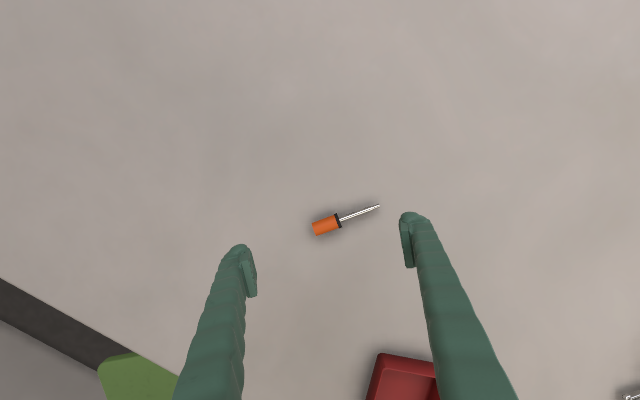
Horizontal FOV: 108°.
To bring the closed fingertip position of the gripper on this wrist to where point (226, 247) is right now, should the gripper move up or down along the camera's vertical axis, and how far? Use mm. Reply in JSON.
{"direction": "down", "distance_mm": 30}

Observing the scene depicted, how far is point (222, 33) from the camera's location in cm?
33.7

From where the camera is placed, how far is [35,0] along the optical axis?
0.329 metres

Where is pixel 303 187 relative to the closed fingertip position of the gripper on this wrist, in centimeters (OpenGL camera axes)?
(-3.2, 6.6, -13.8)

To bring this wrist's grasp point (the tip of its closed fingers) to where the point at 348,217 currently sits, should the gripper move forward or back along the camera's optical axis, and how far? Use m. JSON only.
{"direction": "forward", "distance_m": 0.129}

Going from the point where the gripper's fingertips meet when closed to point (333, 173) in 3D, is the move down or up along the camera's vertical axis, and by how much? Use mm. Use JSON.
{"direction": "up", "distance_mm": 88}

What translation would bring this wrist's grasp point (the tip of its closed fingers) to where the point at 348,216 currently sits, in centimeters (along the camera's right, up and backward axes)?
(3.7, 2.1, -12.9)

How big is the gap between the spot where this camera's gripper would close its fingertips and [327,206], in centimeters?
14.7

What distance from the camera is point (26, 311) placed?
115.7 centimetres

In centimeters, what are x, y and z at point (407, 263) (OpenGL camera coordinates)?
(7.1, -5.1, -18.8)

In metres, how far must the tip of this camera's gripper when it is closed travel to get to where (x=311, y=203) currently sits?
0.148

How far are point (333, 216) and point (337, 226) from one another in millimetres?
16

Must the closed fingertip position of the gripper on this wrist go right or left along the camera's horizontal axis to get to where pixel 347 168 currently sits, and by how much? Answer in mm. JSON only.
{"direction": "right", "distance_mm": 37}

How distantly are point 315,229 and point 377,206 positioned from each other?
10.1 cm

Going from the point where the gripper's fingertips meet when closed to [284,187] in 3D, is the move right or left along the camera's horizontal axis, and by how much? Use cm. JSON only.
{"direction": "left", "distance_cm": 6.2}

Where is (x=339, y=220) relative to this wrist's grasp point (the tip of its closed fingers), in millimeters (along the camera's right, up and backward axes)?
(23, 16, -121)

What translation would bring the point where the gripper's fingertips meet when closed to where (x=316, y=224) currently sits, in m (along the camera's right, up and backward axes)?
(-0.012, 0.009, -0.126)

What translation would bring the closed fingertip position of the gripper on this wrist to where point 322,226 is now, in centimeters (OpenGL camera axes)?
(-0.2, 0.7, -12.3)

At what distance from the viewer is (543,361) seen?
1.348 feet

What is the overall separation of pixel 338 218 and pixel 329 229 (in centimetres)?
2.2
